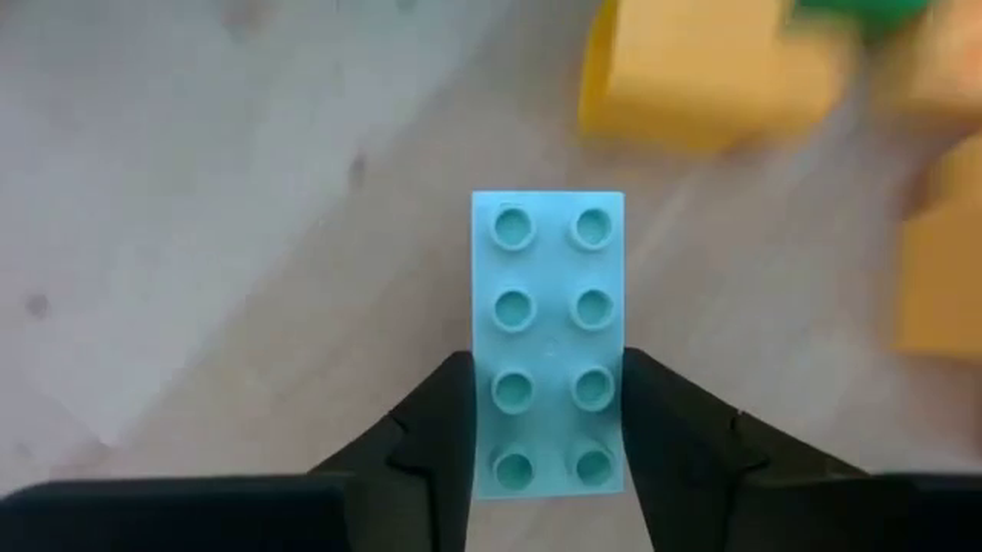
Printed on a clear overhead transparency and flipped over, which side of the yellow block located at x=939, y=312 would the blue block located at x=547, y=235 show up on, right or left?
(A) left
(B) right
(B) right
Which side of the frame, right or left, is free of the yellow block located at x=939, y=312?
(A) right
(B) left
(B) left
